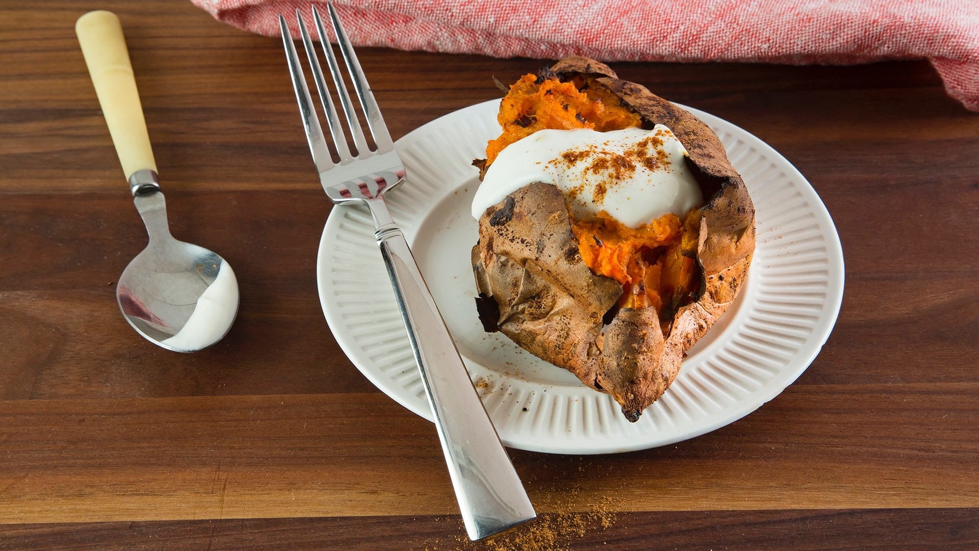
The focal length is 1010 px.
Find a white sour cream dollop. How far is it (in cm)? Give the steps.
Pixel: (598, 174)
Edges: (488, 170), (696, 181)
Size in pixels = sqrt((696 - 488)^2 + (181 - 170)^2) = 208 px
True size: about 6.6 cm
Distance from the camera = focal length * true size / size in pixels = 1010 * 6.6 / 208 = 32.0 cm
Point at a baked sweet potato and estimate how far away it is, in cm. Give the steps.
Pixel: (589, 300)
Edges: (566, 368), (680, 109)
Size in pixels = sqrt((680 - 566)^2 + (368 - 109)^2) = 283 px
True size: about 8.9 cm
Distance from the camera = focal length * true size / size in pixels = 1010 * 8.9 / 283 = 31.8 cm
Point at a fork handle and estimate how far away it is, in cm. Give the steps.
Pixel: (453, 399)
Edges: (377, 202), (503, 528)
Size in pixels = sqrt((503 - 377)^2 + (528 - 202)^2) = 350 px
True size: about 10.6 cm
Distance from the camera = focal length * true size / size in pixels = 1010 * 10.6 / 350 = 30.6 cm
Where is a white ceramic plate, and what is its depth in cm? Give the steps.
Pixel: (540, 386)
Edges: (321, 284), (834, 320)
Size in pixels = sqrt((834 - 321)^2 + (320 - 284)^2) = 514 px
True size: about 17.8 cm
Distance from the camera = focal length * true size / size in pixels = 1010 * 17.8 / 514 = 35.0 cm
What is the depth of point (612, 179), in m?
0.31
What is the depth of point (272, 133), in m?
0.45
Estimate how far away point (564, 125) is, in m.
0.34
